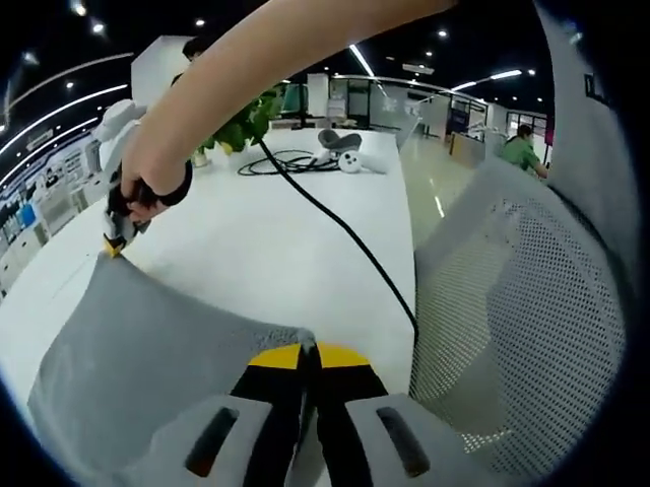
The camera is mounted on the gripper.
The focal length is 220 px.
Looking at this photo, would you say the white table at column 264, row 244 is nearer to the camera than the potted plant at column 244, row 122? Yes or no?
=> Yes.
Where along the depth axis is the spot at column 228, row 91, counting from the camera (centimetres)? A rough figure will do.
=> Around 9 centimetres.
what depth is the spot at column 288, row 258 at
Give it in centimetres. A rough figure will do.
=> Around 27 centimetres.
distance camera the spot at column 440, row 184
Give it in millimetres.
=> Around 2695 millimetres.
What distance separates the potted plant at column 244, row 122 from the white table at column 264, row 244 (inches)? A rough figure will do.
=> Around 18 inches.
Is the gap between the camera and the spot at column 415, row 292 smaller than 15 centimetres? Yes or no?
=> No.
